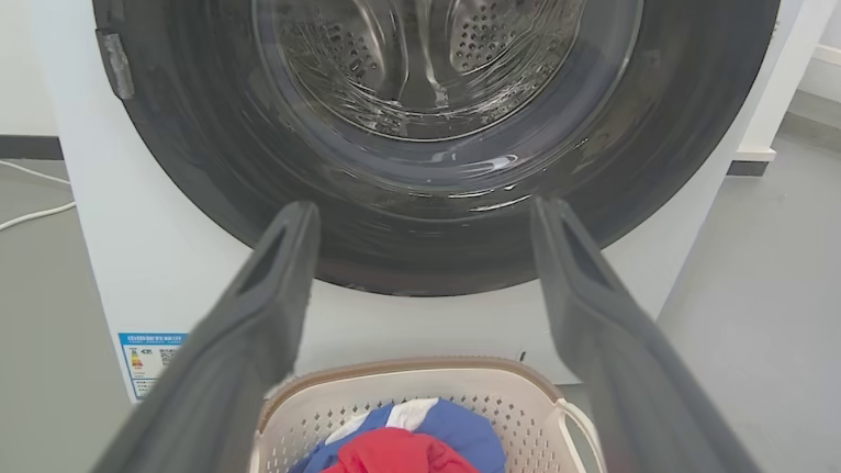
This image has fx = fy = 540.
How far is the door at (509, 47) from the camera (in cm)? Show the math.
True size ~ 48.7 cm
Edge pixels: (100, 47), (765, 47)
Size in the image = 765 - 100 = 665 px
Distance = focal length * true size / size in the image = 540 * 48.7 / 665 = 39.5 cm
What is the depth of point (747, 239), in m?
1.106
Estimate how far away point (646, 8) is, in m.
0.418
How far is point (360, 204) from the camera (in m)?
0.481
